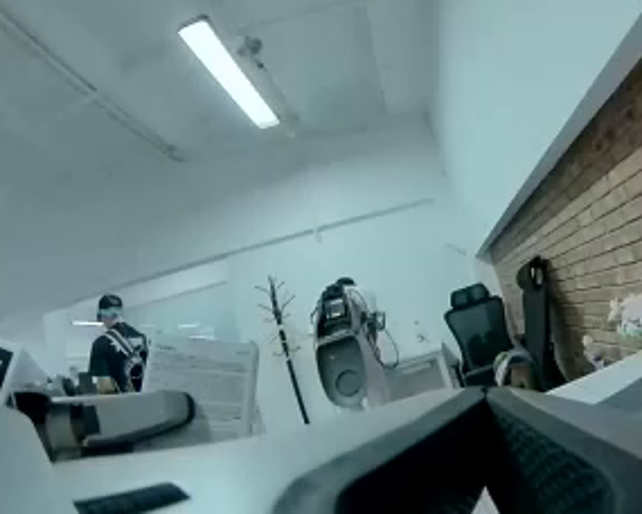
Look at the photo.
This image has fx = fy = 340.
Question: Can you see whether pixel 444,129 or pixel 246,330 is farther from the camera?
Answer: Pixel 246,330.

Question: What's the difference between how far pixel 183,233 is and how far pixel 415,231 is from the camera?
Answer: About 77 centimeters.

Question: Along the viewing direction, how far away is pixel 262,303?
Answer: About 370 centimeters.

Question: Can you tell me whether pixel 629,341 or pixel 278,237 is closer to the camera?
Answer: Pixel 629,341.

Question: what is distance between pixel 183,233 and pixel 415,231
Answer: About 259 centimeters.

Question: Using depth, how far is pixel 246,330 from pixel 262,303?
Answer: About 32 centimeters.

